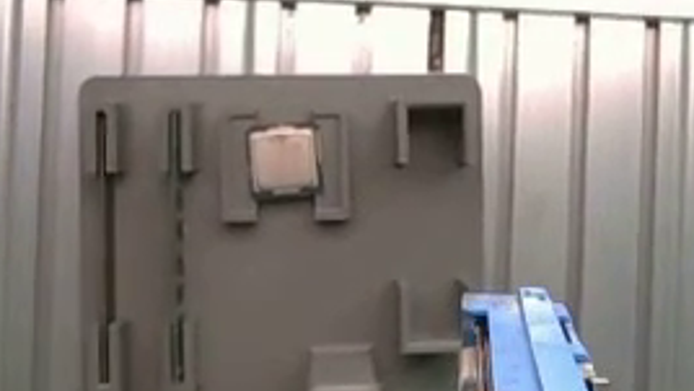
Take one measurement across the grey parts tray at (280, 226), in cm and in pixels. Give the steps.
Real size ≈ 20.1 cm
Edges: (85, 291), (478, 287)
Apparent size = √((478 − 85)² + (291 − 287)²) = 393 px
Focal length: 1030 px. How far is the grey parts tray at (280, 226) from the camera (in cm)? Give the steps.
Distance from the camera = focal length × real size / apparent size = 1030 × 20.1 / 393 = 52.7 cm
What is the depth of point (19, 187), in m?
0.53
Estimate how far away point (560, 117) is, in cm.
56.3
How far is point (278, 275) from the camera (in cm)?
53.2
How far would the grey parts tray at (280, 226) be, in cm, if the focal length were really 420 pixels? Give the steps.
Distance from the camera = focal length × real size / apparent size = 420 × 20.1 / 393 = 21.5 cm
